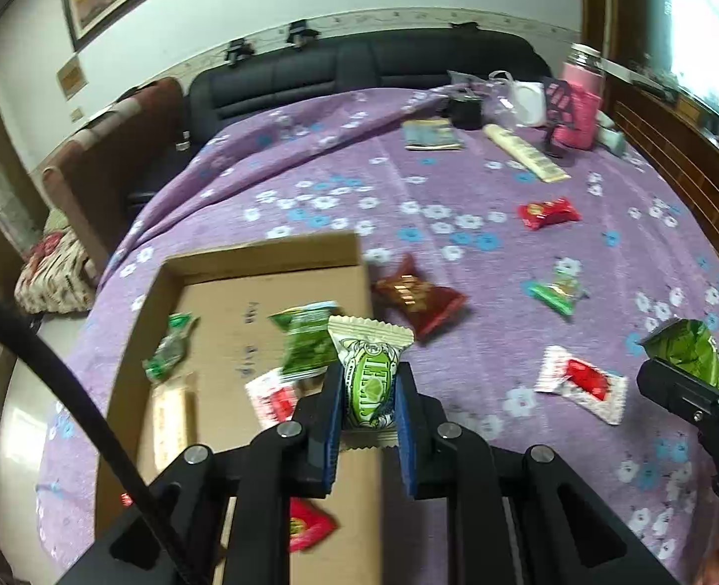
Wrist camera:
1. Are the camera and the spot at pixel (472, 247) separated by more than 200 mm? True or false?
true
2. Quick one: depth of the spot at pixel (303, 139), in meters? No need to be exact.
0.42 m
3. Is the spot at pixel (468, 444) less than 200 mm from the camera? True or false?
true
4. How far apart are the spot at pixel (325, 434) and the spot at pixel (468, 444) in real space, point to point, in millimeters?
39 mm
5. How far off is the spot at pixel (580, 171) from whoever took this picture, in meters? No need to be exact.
0.33 m
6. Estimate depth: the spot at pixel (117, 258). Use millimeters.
320 mm
